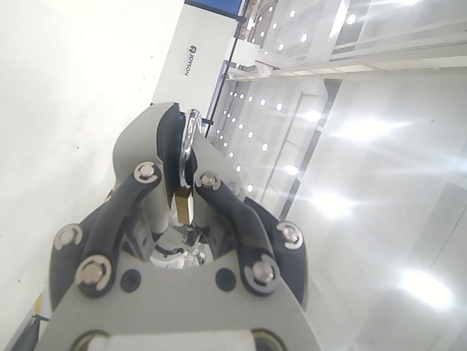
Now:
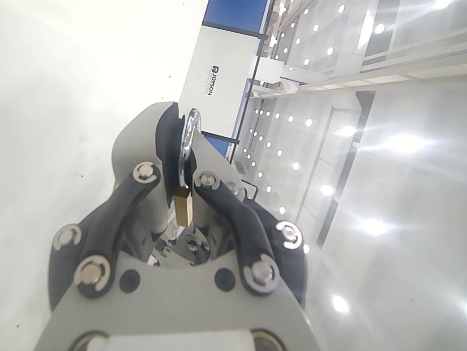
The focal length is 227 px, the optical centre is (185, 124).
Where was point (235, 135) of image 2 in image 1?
[209, 116]
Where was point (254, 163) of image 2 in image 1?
[226, 143]
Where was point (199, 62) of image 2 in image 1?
[178, 41]
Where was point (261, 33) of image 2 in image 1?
[239, 15]
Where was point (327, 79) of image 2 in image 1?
[299, 65]
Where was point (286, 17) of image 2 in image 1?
[265, 0]
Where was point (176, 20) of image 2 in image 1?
[159, 2]
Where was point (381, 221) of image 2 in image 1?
[338, 199]
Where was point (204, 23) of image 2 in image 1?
[186, 2]
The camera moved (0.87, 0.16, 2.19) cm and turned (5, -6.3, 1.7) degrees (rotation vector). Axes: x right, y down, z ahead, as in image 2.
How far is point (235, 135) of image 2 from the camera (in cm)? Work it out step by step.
Same point in image 1: (209, 116)
Lens distortion: small
Corrected for the turn = (209, 116) rotated by (-5, 6.3, -1.7) degrees = (235, 135)
Disparity in x = 235 - 235 = 0 px, too small to triangulate
Depth by eye ≈ 308.9 cm
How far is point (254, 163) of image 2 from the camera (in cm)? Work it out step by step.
Same point in image 1: (226, 143)
Lens distortion: small
Corrected for the turn = (226, 143) rotated by (-5, 6.3, -1.7) degrees = (254, 162)
Disparity in y = 162 - 163 = -1 px, too small to triangulate
Depth by eye ≈ 732.2 cm
